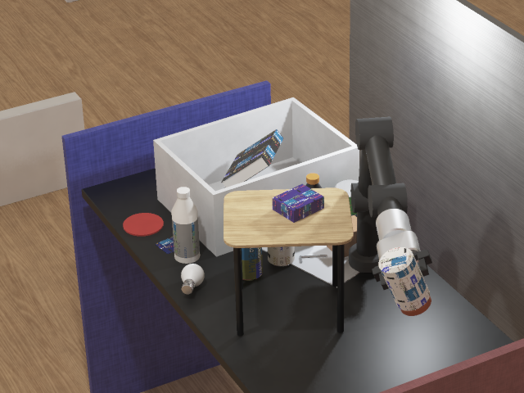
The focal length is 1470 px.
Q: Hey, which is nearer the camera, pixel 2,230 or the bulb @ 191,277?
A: bulb @ 191,277
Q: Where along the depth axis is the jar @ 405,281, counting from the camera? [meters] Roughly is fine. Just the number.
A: 2.8
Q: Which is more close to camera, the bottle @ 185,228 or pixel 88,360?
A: bottle @ 185,228
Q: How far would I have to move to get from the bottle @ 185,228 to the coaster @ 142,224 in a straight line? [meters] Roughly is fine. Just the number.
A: 0.2
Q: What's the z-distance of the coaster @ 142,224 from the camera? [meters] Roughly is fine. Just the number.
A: 3.6
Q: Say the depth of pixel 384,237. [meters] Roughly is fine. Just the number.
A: 2.9
